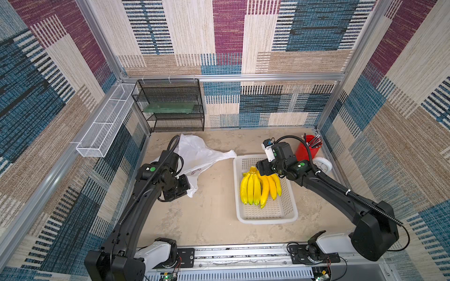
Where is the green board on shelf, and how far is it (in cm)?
(153, 107), 100.6 cm
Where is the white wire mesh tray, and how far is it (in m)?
(112, 123), 0.724 m
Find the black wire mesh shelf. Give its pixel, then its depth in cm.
(175, 105), 106.0 cm
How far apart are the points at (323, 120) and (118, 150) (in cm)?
127.5
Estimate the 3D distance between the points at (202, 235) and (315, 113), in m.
1.019
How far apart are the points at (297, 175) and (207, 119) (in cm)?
77.2
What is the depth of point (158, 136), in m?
1.230
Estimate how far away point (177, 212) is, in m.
0.878
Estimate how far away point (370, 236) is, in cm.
41.1
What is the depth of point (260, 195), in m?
0.852
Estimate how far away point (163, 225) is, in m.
0.838
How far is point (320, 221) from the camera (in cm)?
85.0
